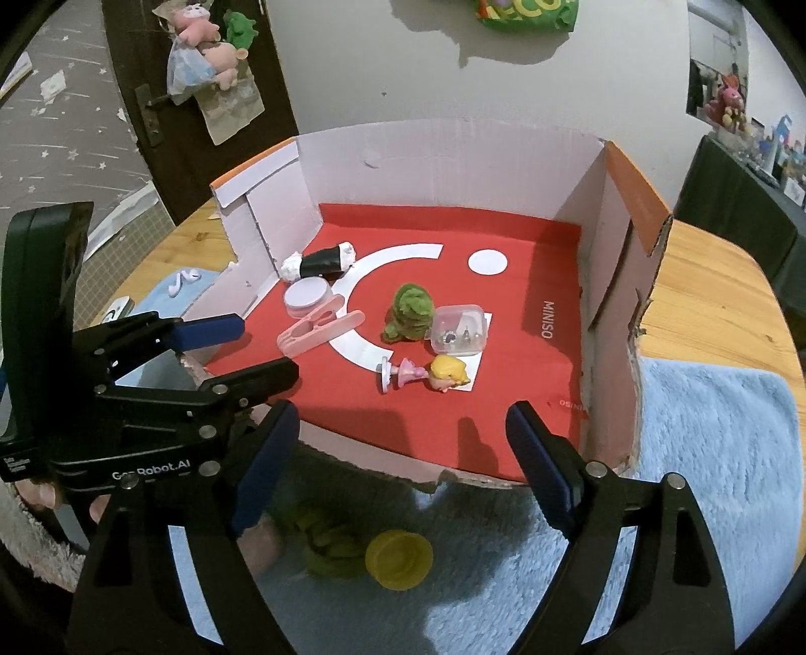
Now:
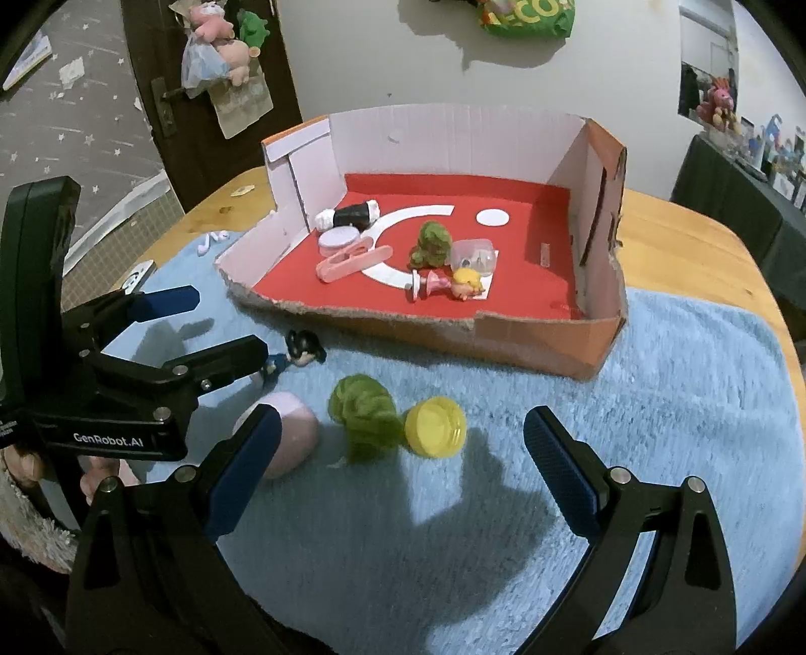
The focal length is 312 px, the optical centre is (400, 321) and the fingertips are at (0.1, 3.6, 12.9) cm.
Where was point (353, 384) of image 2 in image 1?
[309, 513]
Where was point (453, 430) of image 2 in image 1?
[416, 564]
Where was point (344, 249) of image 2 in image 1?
[309, 313]
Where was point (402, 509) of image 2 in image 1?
[364, 625]
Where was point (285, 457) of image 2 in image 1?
[258, 557]
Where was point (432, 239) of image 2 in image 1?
[408, 313]
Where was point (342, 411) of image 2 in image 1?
[300, 533]
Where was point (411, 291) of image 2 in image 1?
[381, 382]
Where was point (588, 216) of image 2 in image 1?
[603, 270]
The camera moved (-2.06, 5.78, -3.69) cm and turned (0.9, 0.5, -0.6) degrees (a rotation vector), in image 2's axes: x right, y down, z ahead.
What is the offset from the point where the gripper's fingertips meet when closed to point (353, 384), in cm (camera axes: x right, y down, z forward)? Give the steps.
In image 1: (309, 513)
Lens distortion: too large to triangulate
Depth: about 15.6 cm
Right of the camera = (x - centre x) * depth / focal length = (353 - 400) * 15.6 / 312 = -2.3 cm
Down from the camera = (y - centre y) * depth / focal length = (384 - 321) * 15.6 / 312 = 3.1 cm
Offset = (right, down, depth) - fingertips = (-2.3, 3.1, 15.6) - (0.1, 3.6, 12.9) = (-2.4, -0.5, 2.7) cm
Would closing now pinch that exact spot? no
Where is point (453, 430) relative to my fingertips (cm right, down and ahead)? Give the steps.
In image 1: (416, 564)
Lens distortion: too large to triangulate
Depth: about 14.4 cm
Right of the camera: about 2.6 cm
Down from the camera: about 5.3 cm
Offset = (right, down, depth) - fingertips = (2.6, 5.3, 14.4) - (0.1, 3.6, 12.9) = (2.5, 1.7, 1.5) cm
Would closing now pinch that exact spot? no
